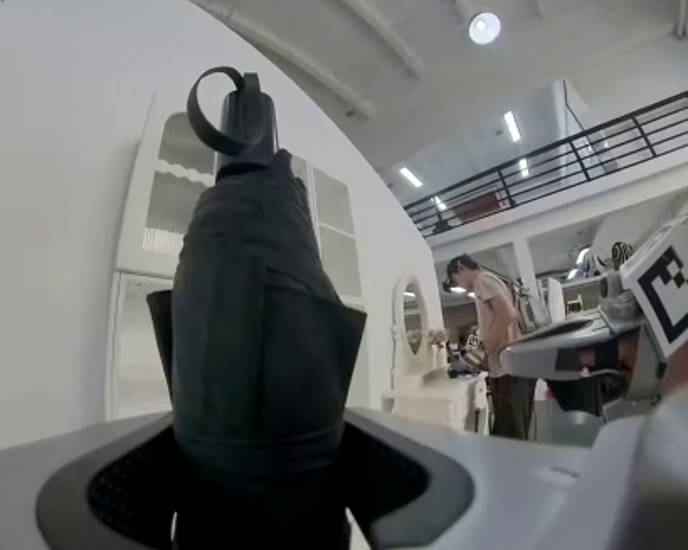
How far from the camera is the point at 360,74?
184.28 inches

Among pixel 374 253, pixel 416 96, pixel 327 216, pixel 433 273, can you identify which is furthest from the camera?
pixel 416 96

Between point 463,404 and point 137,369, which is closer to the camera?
point 137,369

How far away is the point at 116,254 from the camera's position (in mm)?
419

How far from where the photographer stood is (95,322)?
1.571ft

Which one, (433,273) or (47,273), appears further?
(433,273)

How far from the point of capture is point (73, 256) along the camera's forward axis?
0.459 meters

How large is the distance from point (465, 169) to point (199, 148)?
665.7cm

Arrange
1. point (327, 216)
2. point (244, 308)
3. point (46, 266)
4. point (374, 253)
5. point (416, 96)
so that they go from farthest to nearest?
point (416, 96) > point (374, 253) > point (327, 216) > point (46, 266) > point (244, 308)

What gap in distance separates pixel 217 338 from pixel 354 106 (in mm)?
6407

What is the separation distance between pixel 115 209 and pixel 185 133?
0.342m

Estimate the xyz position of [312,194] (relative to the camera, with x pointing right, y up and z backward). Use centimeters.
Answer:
(-12.6, 34.5, -106.2)

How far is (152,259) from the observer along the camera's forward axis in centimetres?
48.3

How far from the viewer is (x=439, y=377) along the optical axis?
1979 mm

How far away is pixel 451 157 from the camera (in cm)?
599.3

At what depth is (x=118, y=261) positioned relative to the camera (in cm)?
41.8

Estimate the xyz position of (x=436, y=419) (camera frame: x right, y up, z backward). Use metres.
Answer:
(0.570, -0.809, -1.378)

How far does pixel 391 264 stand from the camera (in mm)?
2073

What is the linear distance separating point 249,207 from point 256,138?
0.049 m

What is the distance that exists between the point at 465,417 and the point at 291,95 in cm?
245.3

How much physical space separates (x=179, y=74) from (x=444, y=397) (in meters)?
2.218

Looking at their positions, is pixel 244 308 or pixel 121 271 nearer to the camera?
pixel 244 308

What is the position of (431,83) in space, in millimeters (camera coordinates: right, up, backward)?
(2028, 3908, -4777)
